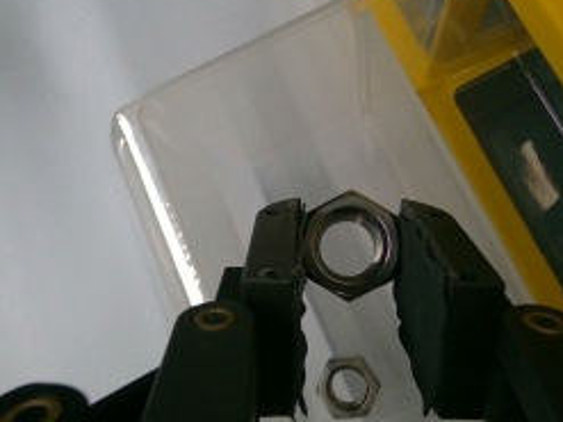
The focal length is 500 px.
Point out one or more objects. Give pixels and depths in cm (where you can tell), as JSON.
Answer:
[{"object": "steel hex nut", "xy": [349, 242]}, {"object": "clear plastic drawer", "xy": [194, 144]}, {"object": "yellow organizer", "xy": [548, 42], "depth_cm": 11.2}]

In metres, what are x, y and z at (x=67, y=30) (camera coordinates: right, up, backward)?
(-0.115, 0.097, -0.268)

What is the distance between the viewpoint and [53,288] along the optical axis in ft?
0.783

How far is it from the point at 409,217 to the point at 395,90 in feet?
0.169

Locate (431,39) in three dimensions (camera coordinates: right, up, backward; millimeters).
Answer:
(57, 64, -183)

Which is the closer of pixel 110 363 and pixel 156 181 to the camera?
pixel 156 181

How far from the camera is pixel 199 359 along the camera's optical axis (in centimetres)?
6.4

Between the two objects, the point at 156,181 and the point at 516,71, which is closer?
the point at 156,181

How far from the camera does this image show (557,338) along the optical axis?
0.066 m

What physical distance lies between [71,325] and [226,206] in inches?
3.55

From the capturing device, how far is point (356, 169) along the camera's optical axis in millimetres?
228

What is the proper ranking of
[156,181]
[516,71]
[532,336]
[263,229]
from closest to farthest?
1. [532,336]
2. [263,229]
3. [156,181]
4. [516,71]

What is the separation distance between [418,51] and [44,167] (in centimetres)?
18.8

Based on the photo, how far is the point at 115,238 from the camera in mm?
239

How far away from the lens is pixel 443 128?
20.6cm

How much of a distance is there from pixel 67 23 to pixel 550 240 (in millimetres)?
261

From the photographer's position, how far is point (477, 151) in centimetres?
20.2

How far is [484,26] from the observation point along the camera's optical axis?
181 mm
